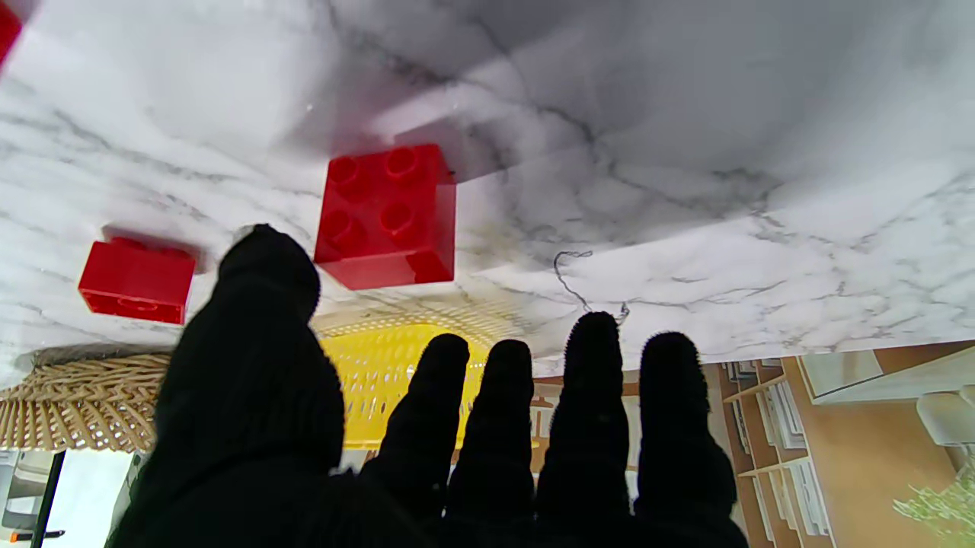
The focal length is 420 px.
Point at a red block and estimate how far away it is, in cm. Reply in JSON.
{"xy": [384, 246], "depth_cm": 10.0}
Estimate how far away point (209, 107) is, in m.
0.096
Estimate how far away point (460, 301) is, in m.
0.219
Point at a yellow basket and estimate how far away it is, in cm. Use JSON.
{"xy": [374, 355], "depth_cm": 23.3}
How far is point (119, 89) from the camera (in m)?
0.091
